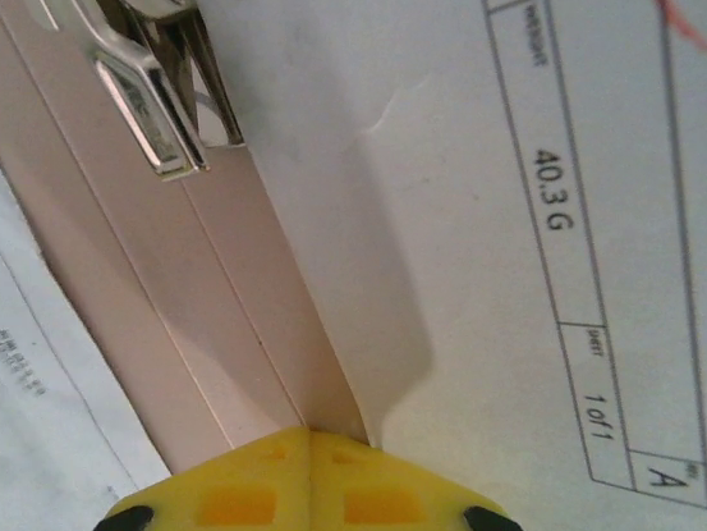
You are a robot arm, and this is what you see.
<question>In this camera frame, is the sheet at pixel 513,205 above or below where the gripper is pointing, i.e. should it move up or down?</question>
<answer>Up</answer>
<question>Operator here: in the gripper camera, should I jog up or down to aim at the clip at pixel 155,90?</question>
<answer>Up</answer>
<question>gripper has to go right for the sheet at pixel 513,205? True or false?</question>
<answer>True</answer>
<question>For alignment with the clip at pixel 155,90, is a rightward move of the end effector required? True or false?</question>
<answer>False</answer>
